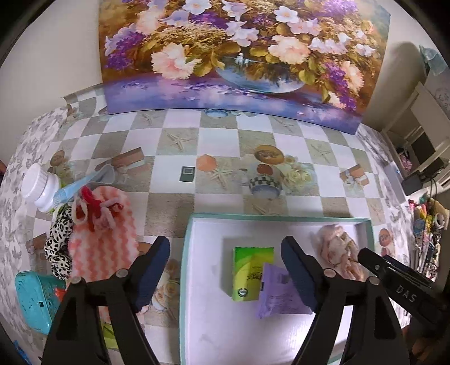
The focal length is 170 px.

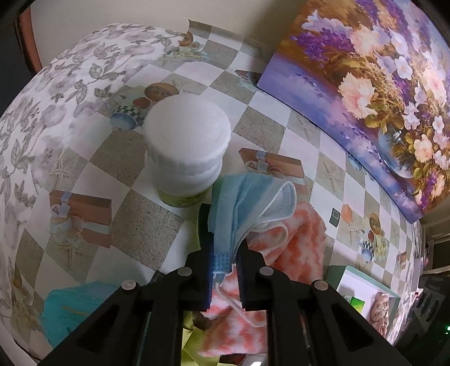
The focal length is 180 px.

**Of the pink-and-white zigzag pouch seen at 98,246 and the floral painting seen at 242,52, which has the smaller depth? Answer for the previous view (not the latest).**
Of the two, the pink-and-white zigzag pouch seen at 98,246 and the floral painting seen at 242,52, the one nearest the camera is the pink-and-white zigzag pouch.

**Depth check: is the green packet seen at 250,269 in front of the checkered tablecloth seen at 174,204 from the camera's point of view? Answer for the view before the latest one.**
yes

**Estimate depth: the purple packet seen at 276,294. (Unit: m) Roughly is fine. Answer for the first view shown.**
The purple packet seen at 276,294 sits 0.15m from the camera.

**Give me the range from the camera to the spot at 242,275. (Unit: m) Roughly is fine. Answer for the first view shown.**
The spot at 242,275 sits 0.17m from the camera.

